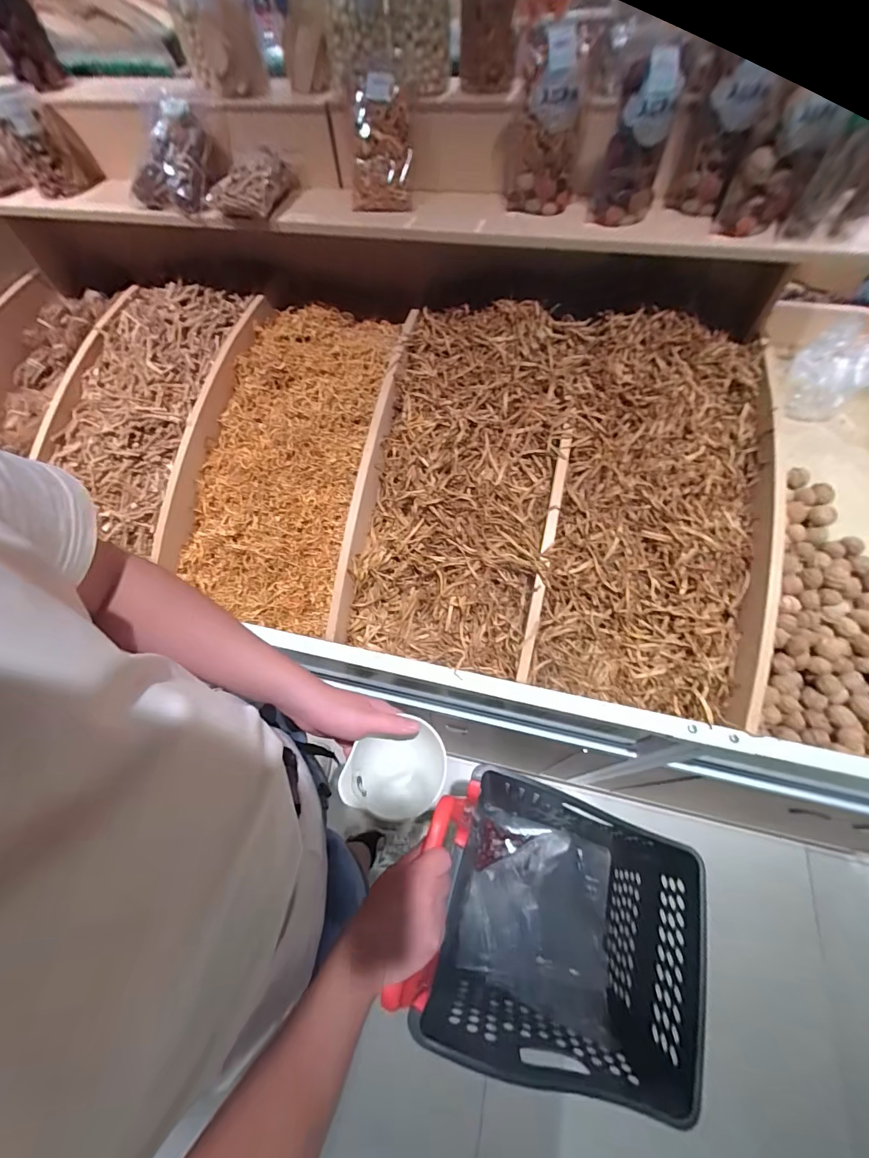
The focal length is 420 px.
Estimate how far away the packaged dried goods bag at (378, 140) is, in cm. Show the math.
Edges: (381, 70), (383, 212)
Physical size ~ 20.2 cm
Size in the image = sqrt((383 - 381)**2 + (212 - 70)**2) = 142 px
Depth = focal length * physical size / size in the image = 420 * 20.2 / 142 = 59.7 cm
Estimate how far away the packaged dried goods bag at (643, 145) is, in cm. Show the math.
Edges: (663, 43), (614, 226)
Physical size ~ 24.6 cm
Size in the image = sqrt((663 - 614)**2 + (226 - 43)**2) = 189 px
Depth = focal length * physical size / size in the image = 420 * 24.6 / 189 = 54.7 cm
